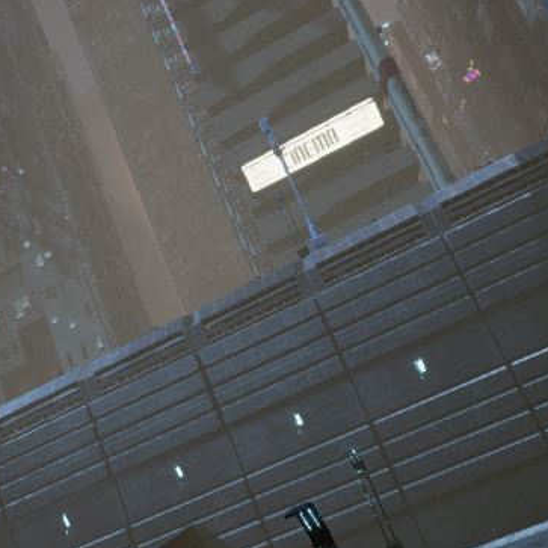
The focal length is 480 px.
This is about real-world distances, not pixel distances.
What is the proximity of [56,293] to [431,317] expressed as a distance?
33.3 meters

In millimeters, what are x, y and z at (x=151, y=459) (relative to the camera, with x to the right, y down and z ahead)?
(-5582, 8578, 21490)

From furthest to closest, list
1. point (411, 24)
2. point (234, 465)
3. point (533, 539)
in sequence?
point (411, 24), point (234, 465), point (533, 539)

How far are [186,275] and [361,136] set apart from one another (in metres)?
38.2

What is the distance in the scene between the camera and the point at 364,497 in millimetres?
18680

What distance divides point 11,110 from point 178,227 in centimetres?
2618

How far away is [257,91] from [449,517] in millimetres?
32820

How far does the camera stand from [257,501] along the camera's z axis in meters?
19.8

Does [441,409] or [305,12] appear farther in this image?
[305,12]

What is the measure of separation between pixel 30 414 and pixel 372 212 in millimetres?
23935

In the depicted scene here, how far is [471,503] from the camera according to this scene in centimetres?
1779

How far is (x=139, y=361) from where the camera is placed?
23481 mm

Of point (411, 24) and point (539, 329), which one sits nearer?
point (539, 329)

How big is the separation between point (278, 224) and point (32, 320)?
2308 cm

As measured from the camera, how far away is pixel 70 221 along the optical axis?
43279 mm

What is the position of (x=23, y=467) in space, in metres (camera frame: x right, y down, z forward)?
(-12.12, 9.46, 23.00)

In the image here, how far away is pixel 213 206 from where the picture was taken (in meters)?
68.9

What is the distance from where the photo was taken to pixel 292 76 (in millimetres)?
37497

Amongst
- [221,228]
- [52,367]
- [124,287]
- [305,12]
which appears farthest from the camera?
[221,228]

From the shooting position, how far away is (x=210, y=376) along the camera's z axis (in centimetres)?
2161

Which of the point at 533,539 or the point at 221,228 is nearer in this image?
the point at 533,539

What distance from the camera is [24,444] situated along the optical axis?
2324 cm

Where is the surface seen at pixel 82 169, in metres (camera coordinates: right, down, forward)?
(-19.36, -10.16, 51.96)
